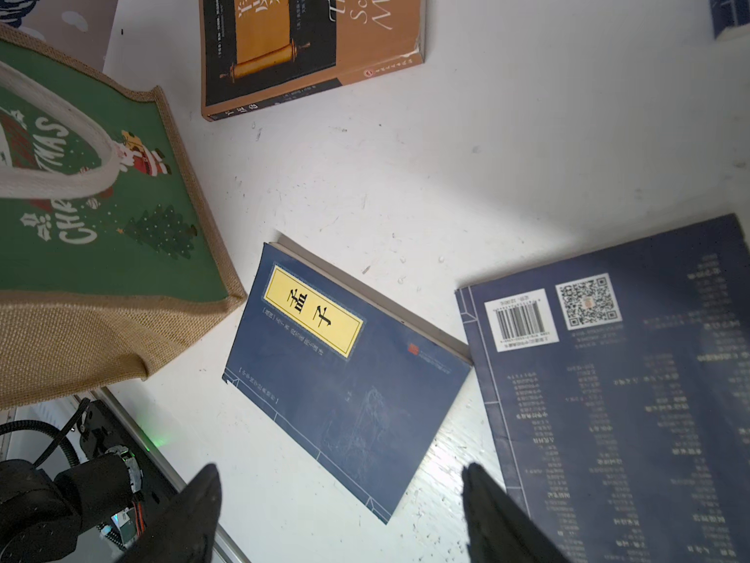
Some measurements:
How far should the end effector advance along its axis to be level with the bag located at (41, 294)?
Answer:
11 centimeters
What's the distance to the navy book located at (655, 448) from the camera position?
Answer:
17 centimeters
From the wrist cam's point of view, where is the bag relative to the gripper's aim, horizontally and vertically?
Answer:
left by 17 centimeters, up by 0 centimeters
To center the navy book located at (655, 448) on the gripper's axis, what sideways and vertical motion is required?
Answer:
right by 16 centimeters, down by 6 centimeters
